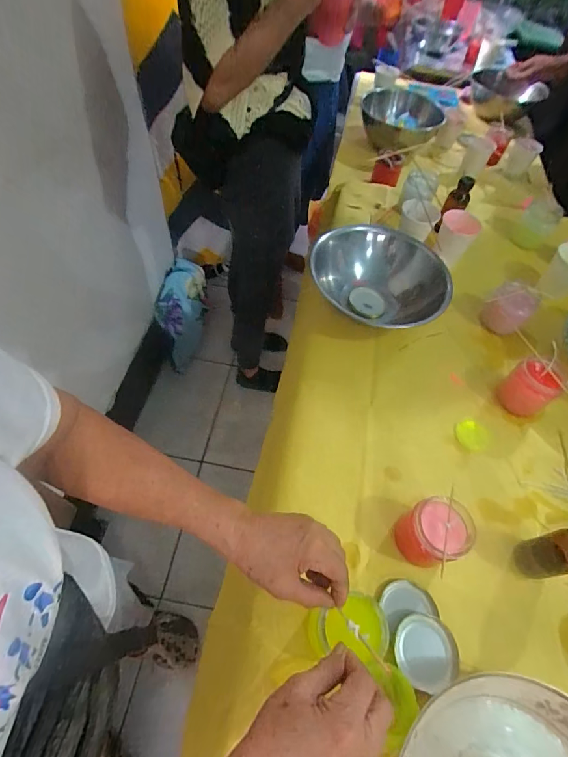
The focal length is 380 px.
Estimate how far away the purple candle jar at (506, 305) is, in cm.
62.3
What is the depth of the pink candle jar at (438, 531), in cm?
45.3
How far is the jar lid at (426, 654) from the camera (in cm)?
41.3
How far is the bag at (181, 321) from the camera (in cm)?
128.7
